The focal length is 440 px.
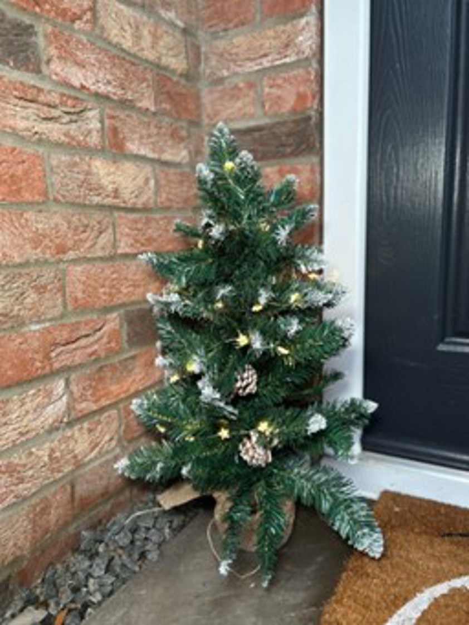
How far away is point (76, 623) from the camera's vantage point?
72 centimetres

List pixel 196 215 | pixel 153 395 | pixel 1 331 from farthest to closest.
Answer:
pixel 196 215 > pixel 153 395 > pixel 1 331

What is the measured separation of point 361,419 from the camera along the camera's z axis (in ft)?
2.85

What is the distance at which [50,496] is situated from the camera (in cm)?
80

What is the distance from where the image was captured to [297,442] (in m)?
0.81

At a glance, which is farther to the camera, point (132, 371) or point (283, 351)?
point (132, 371)

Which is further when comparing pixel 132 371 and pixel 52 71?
pixel 132 371

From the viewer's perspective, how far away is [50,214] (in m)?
0.76

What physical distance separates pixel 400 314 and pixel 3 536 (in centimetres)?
87

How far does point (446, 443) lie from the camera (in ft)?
3.25

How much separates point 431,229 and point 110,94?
2.30ft

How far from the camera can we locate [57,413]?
0.80 metres

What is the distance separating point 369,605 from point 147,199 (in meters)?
0.84

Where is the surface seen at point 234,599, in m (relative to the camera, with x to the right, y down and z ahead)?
(0.00, 0.49, 0.75)

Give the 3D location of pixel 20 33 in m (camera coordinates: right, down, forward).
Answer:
(-0.34, -0.44, 0.70)

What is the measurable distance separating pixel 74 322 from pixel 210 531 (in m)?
0.52

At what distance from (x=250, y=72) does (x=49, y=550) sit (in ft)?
3.48

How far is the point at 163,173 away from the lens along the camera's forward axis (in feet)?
3.20

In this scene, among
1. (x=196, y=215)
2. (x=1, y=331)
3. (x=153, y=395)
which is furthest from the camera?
(x=196, y=215)

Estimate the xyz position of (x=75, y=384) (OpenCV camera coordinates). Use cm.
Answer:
(-30, 13, 83)

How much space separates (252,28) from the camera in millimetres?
986

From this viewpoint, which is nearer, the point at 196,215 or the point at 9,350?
the point at 9,350

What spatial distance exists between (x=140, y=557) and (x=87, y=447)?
9.3 inches
